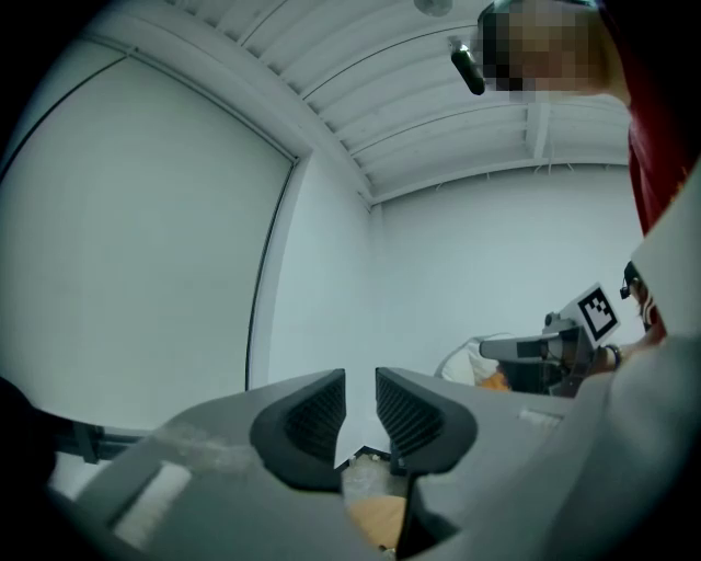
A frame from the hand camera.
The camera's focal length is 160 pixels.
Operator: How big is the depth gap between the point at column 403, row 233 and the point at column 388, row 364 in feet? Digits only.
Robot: 1.0
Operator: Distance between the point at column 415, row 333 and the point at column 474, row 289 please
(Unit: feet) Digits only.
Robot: 2.1
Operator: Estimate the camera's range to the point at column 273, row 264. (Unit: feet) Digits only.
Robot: 2.9
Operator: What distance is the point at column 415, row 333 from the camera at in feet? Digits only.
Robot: 4.4
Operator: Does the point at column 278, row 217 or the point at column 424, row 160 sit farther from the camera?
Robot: point at column 424, row 160
